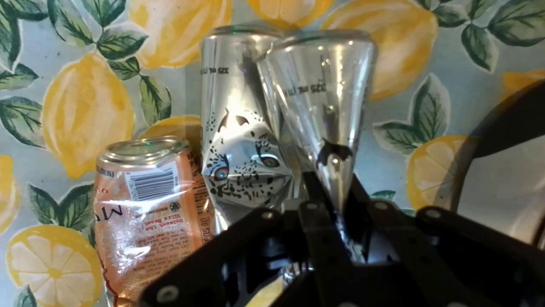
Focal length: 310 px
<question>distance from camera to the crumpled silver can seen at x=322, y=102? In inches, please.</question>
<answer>Approximately 5.7 in</answer>
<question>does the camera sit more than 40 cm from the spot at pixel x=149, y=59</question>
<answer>No</answer>
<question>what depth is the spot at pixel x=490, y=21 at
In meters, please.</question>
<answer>Approximately 0.218 m</answer>
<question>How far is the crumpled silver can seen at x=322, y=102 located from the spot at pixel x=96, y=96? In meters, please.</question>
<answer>Approximately 0.179 m</answer>
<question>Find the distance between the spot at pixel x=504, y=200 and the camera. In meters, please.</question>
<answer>Approximately 0.189 m</answer>
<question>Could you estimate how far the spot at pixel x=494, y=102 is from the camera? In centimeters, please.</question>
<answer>Approximately 22.6 cm</answer>
